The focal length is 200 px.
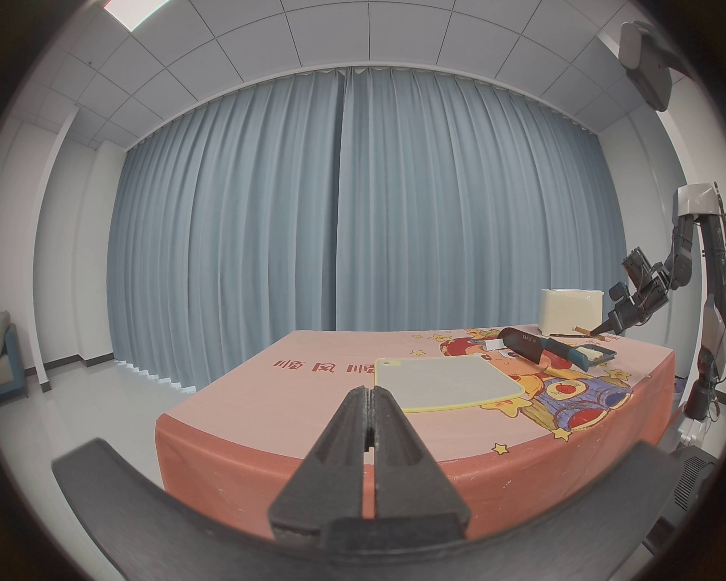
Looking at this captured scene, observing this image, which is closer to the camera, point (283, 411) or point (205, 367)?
point (283, 411)

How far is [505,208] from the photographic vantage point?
1.140 metres

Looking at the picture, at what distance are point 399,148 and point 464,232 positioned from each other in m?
0.732

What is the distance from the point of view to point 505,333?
45.4 centimetres

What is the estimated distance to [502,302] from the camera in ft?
3.969

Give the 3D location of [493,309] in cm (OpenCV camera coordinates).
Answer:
(88.4, 13.7, 116.7)

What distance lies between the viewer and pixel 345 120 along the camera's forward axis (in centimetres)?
115.9

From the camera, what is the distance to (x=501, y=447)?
15.3 cm

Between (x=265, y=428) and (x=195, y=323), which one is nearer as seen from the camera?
(x=265, y=428)

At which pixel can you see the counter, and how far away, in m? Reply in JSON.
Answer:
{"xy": [303, 408], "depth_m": 0.257}

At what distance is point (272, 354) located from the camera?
0.472 m

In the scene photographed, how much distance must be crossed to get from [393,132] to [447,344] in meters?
1.446

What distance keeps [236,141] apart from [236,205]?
1.944 feet

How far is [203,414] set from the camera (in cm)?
20.6

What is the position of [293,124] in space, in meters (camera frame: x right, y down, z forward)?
(-0.539, -1.297, 1.204)

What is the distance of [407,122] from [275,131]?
101.1 cm

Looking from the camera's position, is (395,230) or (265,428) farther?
(395,230)

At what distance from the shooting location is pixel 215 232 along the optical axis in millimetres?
1245
